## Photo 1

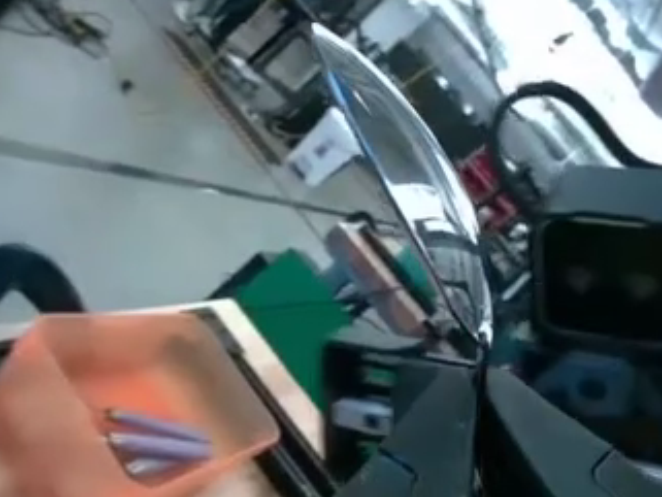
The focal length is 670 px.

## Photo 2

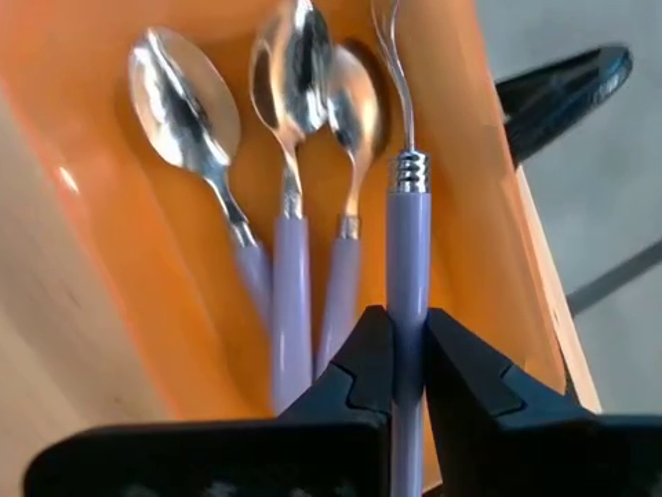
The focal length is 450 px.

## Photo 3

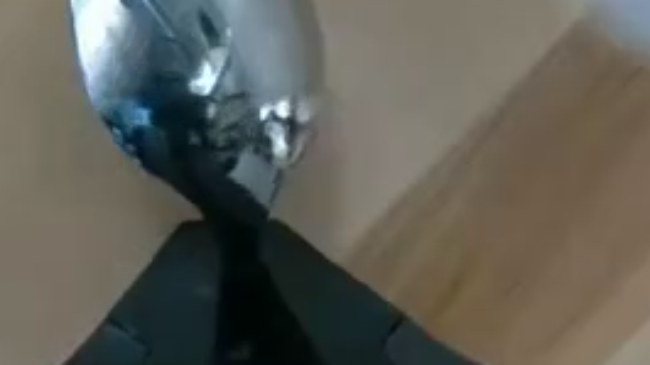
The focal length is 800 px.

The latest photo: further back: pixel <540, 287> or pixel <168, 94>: Pixel <540, 287>
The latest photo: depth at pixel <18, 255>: 10.6 centimeters
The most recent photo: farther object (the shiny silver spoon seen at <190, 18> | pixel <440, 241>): Pixel <440, 241>
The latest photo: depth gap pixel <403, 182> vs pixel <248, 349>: 3.3 centimeters
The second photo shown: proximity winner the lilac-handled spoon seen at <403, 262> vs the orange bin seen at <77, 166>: The lilac-handled spoon
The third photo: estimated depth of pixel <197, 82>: 10.1 centimeters
